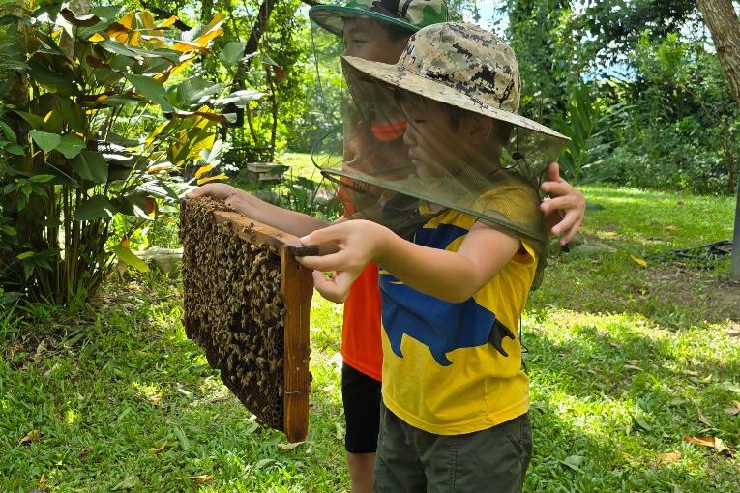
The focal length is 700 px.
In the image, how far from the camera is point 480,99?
4.16ft

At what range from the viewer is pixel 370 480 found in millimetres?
2129

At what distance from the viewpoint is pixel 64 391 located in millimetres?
3418

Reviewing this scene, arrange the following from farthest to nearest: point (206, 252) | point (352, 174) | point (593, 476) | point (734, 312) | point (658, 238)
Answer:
1. point (658, 238)
2. point (734, 312)
3. point (593, 476)
4. point (206, 252)
5. point (352, 174)

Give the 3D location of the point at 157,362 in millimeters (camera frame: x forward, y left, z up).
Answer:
(3795, 1147, -623)

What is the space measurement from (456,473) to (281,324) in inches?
18.7

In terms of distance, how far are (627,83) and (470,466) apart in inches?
520

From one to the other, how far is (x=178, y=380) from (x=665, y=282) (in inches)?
149

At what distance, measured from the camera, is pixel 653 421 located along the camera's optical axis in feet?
10.4

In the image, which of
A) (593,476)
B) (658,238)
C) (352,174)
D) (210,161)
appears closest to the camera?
(352,174)

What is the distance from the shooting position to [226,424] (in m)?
3.20

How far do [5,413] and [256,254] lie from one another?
2.42 metres

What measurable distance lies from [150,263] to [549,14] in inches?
240

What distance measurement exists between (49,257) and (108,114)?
86cm

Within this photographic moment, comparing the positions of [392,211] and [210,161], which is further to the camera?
[210,161]

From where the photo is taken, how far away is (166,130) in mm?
3908

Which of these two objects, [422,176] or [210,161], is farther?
[210,161]

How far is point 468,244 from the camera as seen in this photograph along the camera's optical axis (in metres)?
1.22

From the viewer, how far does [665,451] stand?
116 inches

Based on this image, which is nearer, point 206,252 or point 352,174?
point 352,174

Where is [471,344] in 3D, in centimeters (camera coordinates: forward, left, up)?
(141, -20, -20)

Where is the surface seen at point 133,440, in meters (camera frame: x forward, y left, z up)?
(3.07, 1.03, -0.85)

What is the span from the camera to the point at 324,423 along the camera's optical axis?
3219 millimetres
